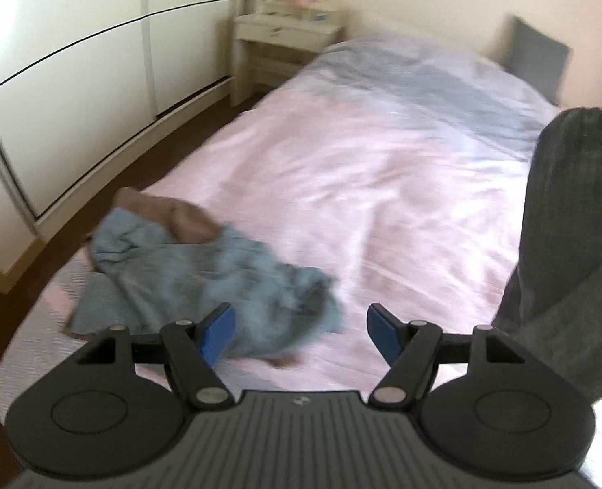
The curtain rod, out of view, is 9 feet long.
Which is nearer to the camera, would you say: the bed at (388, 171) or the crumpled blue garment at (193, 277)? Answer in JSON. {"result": "crumpled blue garment"}
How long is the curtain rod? The curtain rod is 9 feet long.
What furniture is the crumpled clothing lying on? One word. Bed
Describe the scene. A bedroom is seen from above a black gripper with blue inner pads. Crumpled clothing lies on a pink and grey bed, and dark fabric hangs into view on the right. White cabinets with sliding-style panels line the left side, and a small white table stands at the back.
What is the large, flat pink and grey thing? It is a bed with pink and grey bedding.
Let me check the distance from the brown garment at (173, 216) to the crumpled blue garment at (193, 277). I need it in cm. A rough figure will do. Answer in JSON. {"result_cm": 16}
